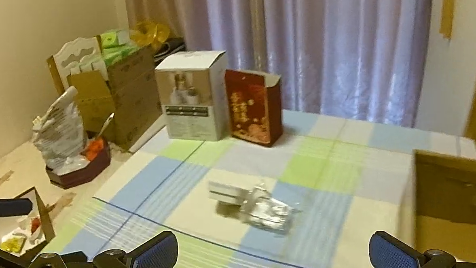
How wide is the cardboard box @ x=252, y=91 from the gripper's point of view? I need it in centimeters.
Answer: 11.3
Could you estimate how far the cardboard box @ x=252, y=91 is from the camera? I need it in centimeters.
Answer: 59.2
